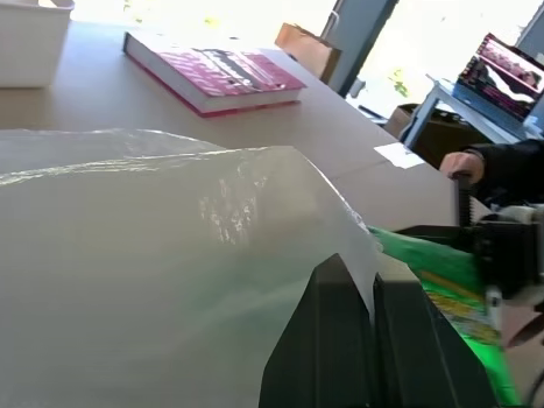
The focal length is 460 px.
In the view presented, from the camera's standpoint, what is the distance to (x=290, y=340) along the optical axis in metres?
0.067

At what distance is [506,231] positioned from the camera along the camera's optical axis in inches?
10.92

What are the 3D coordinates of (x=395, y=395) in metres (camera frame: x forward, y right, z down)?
(0.056, 0.016, 0.024)

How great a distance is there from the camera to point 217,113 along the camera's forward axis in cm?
59.7

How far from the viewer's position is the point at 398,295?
7.1 centimetres

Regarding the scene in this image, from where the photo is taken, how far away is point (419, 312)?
0.221 feet

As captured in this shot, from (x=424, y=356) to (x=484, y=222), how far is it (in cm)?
25.6

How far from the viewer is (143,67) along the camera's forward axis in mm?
614

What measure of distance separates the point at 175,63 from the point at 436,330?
584mm

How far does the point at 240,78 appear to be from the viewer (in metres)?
0.648

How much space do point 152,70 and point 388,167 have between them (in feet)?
1.181

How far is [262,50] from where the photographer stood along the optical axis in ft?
2.836

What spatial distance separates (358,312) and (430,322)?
1.1 centimetres

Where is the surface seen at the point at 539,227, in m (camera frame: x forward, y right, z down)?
(0.272, 0.166, 0.014)

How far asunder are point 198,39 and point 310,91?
0.213 meters

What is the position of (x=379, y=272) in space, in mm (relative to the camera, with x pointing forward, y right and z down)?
(77, 18, 12)

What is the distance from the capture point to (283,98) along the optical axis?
713 mm
